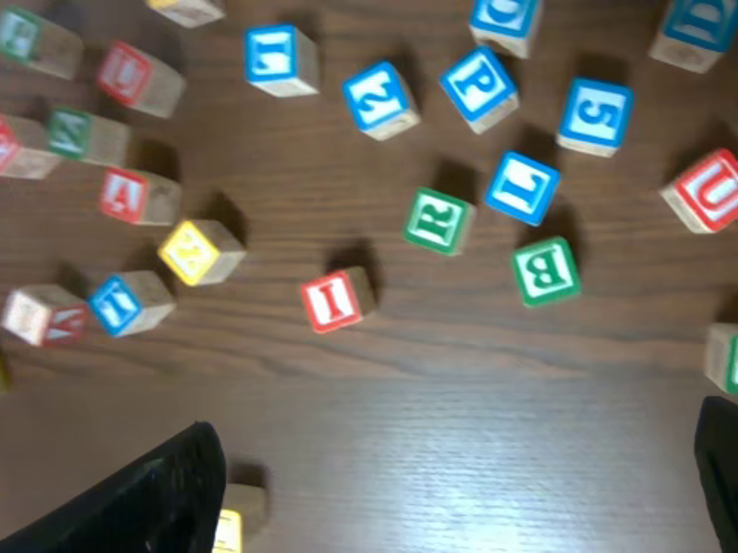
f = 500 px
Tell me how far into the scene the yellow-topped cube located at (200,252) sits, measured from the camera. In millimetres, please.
299
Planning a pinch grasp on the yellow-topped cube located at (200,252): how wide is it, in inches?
1.7
